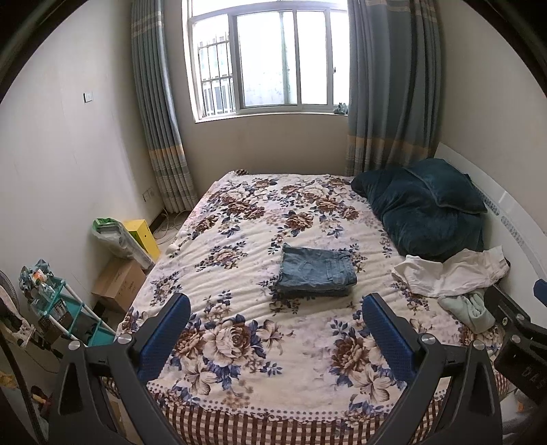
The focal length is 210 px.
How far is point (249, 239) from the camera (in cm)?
118.7
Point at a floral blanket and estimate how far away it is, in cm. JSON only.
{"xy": [259, 367], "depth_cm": 64.2}
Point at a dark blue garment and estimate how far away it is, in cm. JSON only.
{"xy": [308, 271], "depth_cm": 90.7}
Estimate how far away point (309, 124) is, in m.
1.725
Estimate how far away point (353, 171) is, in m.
1.860
